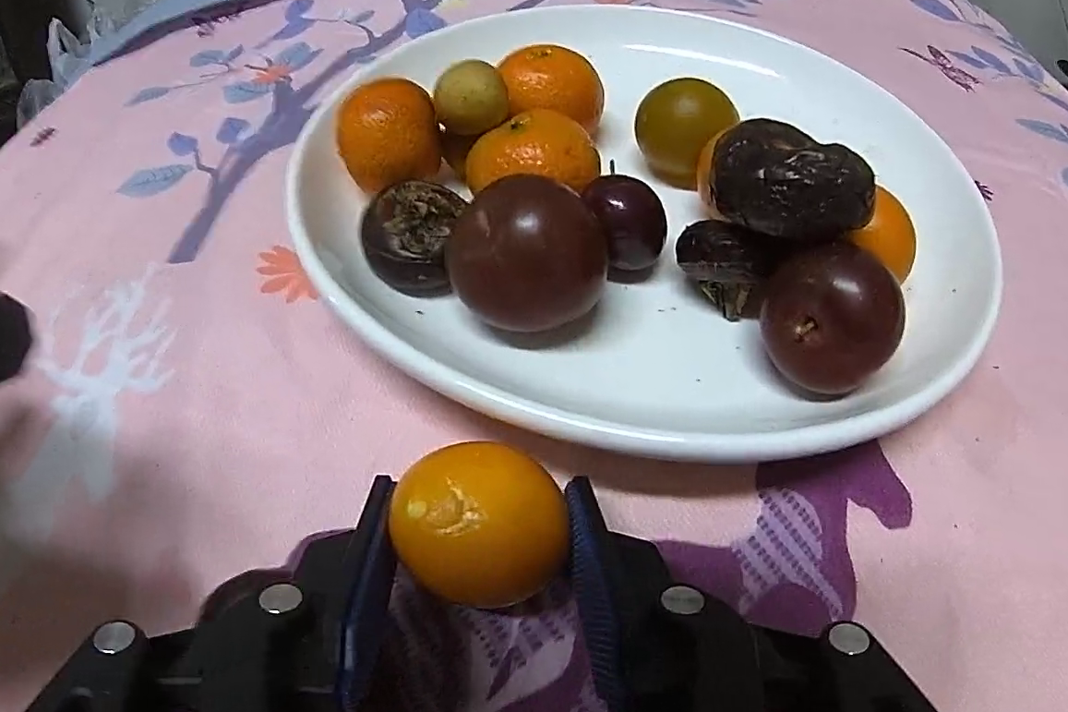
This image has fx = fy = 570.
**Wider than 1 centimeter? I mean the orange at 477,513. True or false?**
true

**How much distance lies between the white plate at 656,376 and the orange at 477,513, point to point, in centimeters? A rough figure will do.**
7

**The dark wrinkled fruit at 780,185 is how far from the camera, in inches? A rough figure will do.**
5

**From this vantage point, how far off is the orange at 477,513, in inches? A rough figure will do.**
4

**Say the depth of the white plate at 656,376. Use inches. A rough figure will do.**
6

